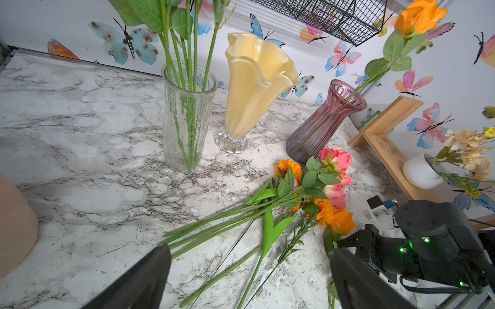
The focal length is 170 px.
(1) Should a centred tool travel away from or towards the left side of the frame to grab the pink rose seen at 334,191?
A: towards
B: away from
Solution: B: away from
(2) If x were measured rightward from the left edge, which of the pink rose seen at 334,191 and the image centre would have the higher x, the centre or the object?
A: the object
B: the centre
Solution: A: the object
